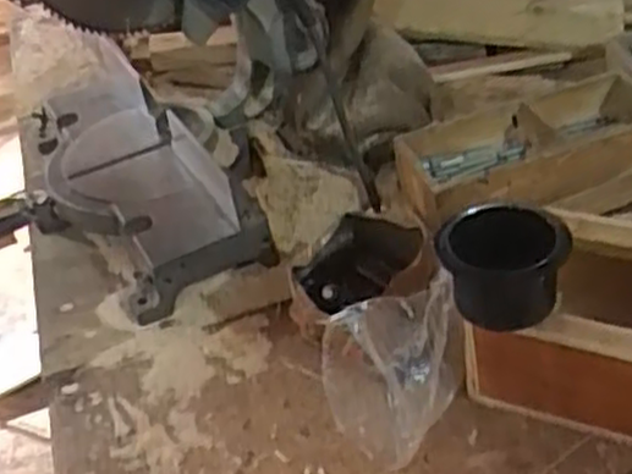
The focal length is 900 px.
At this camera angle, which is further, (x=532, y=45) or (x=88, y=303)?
(x=532, y=45)

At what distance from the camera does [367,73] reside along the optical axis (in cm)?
98.1

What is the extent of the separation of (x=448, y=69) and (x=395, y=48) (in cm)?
7.1

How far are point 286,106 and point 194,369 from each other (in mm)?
336

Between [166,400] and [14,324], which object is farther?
[14,324]

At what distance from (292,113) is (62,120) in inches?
12.07

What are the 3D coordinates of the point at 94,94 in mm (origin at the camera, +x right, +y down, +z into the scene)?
(-286, -184, 1167)

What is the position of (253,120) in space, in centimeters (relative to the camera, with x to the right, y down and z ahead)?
(-7.2, -13.5, 103.9)

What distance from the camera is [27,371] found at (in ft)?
5.885

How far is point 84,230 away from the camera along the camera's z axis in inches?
38.77

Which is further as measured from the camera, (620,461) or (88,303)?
(88,303)

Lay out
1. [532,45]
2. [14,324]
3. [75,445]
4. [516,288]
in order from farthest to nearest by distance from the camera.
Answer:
[14,324] > [532,45] > [75,445] > [516,288]

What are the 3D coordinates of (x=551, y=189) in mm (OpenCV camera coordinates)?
(238, -48, 900)

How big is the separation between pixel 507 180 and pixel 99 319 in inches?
17.22

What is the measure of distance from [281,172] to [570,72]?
0.355 m

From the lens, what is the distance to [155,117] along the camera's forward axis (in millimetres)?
1037

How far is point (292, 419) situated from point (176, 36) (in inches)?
21.17

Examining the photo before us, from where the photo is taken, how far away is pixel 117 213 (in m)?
0.944

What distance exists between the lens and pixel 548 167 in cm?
89.5

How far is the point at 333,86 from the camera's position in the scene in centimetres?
98.1

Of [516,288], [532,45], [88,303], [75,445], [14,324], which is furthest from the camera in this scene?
[14,324]

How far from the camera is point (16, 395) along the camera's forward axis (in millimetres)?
1775

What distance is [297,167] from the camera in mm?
1008
